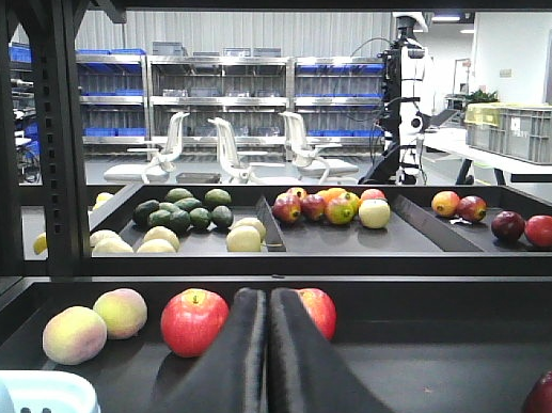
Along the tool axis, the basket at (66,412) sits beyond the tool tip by 22 centimetres.
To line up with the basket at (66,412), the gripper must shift left.
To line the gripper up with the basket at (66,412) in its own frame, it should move 15 centimetres left and 23 centimetres down.
